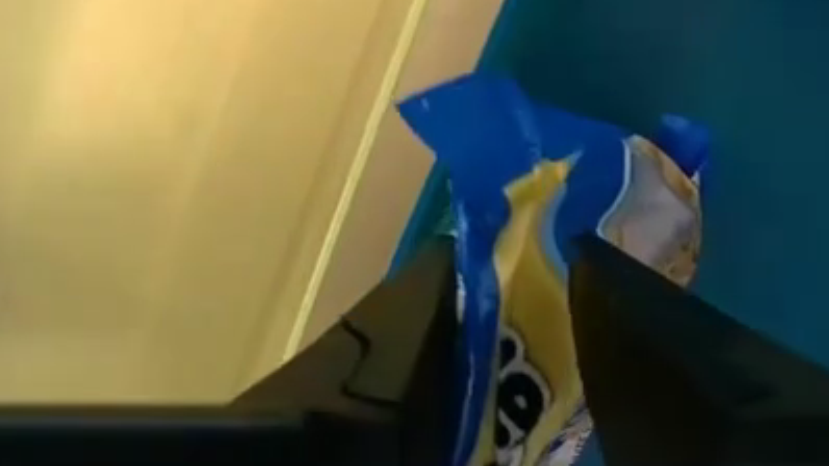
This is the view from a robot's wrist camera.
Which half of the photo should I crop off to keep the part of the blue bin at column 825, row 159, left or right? left
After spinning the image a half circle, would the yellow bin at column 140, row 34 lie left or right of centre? right
